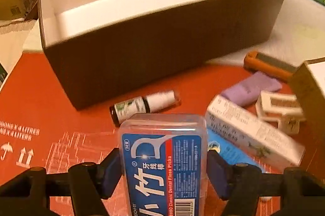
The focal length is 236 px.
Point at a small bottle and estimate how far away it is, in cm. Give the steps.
Position in the image: (145, 103)
Edges: (111, 117), (175, 93)
Size in pixels = √((175 − 111)² + (117 − 93)²) = 68 px
Real size ≈ 8.7 cm
Distance = focal length × real size / size in pixels = 236 × 8.7 / 68 = 30.2 cm
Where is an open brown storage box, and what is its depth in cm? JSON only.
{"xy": [139, 48], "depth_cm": 26.5}
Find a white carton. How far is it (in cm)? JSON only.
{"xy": [253, 132], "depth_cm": 24.6}
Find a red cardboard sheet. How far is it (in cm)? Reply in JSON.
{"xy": [45, 124], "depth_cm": 29.2}
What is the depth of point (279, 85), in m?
0.33
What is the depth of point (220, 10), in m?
0.27
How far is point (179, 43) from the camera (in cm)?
28.9
